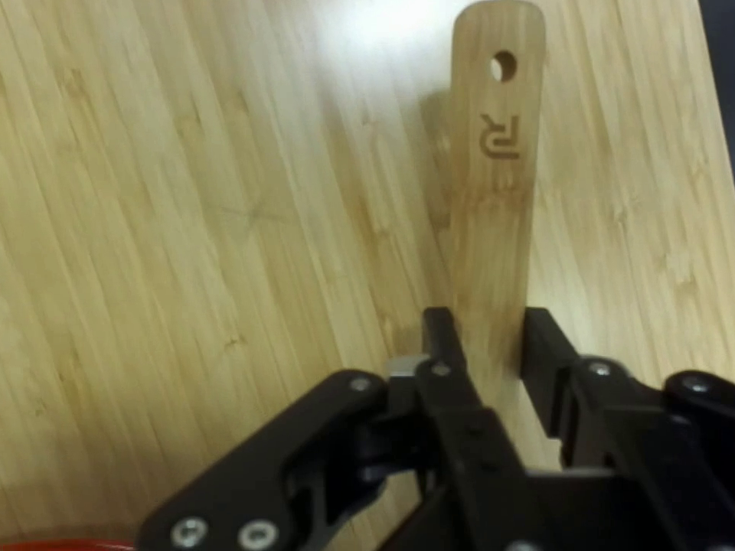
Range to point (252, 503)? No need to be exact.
around 9 centimetres

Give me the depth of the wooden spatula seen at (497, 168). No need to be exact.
around 14 centimetres

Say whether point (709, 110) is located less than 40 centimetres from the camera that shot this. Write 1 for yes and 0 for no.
1

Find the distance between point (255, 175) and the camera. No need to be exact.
around 19 centimetres

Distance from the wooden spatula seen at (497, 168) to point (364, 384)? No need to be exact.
around 6 centimetres

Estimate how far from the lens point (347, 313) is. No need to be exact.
around 20 centimetres

